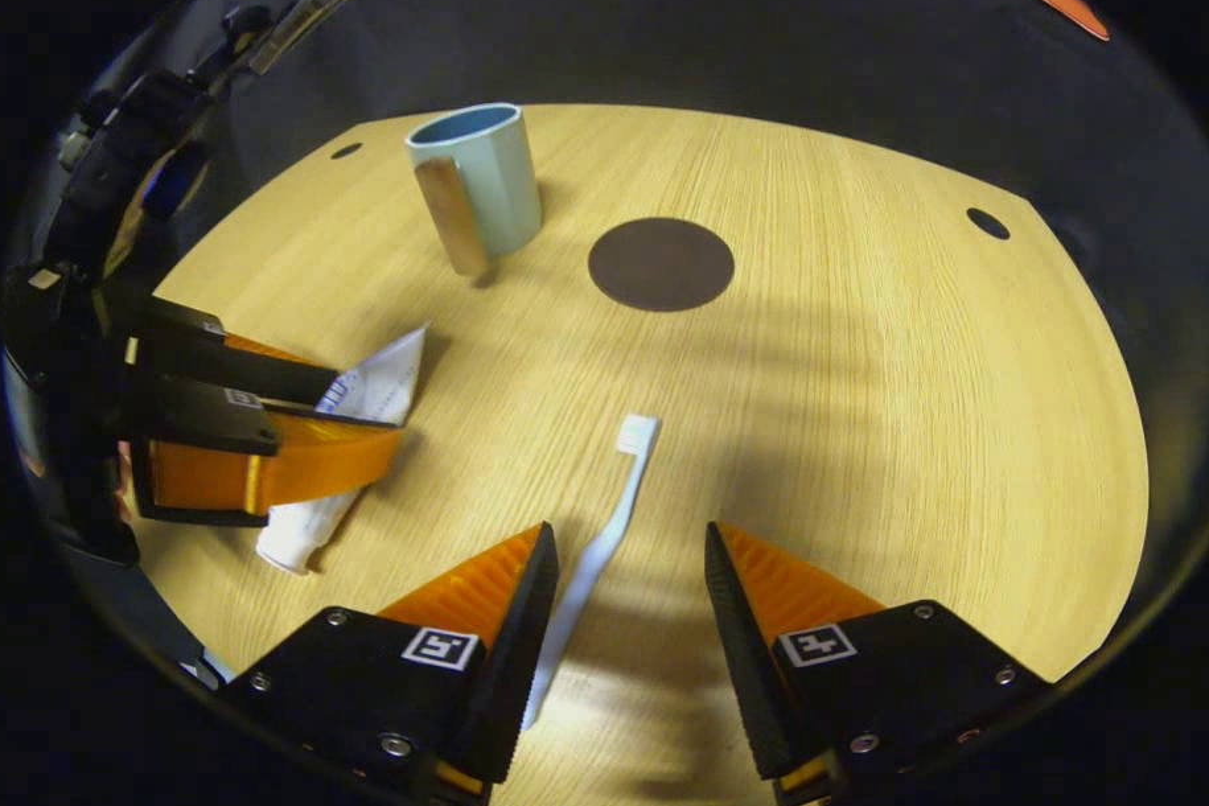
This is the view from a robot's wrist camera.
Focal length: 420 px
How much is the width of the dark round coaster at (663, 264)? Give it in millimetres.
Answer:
About 90 mm
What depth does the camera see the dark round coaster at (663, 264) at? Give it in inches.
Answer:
About 10.0 in
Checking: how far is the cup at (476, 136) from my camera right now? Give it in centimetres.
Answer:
About 19.6 cm
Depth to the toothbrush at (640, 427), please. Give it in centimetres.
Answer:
About 18.8 cm
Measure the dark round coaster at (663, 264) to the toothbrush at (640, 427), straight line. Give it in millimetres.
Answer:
About 119 mm
